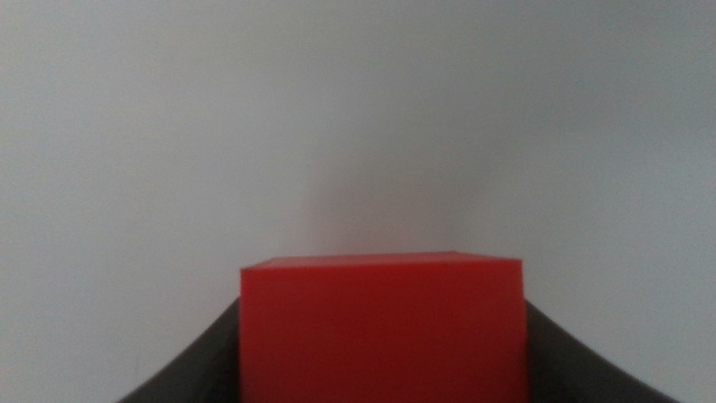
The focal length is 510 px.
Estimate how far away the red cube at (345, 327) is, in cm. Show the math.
Actual span ≈ 5.3 cm
Opposite edges: (241, 327), (525, 327)
Apparent span = 525 - 241 = 284 px
Depth = focal length × actual span / apparent span = 510 × 5.3 / 284 = 9.5 cm
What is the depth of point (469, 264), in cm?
9.5
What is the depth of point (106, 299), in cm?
16.0
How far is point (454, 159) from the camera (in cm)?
16.6
